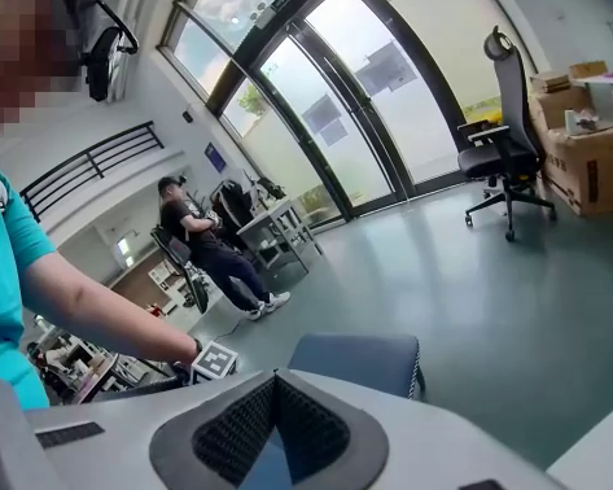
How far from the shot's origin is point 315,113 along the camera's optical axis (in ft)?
6.924

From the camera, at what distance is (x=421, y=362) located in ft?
2.365

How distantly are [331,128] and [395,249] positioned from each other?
1.528m

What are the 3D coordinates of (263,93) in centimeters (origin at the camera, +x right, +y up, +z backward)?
(-45.8, 186.5, -211.6)

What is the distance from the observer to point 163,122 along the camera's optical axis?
2684 mm

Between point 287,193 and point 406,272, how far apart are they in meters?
2.161

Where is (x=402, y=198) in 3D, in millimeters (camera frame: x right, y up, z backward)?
(1099, 539, -2201)

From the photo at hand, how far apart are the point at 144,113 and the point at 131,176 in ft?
5.307

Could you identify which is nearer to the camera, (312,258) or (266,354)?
(266,354)

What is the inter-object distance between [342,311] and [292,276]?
3.399 feet

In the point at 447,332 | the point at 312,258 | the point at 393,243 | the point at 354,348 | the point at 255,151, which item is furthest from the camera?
the point at 255,151

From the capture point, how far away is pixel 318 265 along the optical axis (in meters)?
2.118

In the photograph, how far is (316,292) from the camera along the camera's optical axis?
5.525ft

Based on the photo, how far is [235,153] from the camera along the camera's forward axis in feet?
8.796

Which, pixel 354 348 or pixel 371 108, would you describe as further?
pixel 371 108

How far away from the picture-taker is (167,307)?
5432mm

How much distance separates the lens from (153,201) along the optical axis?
12.380ft
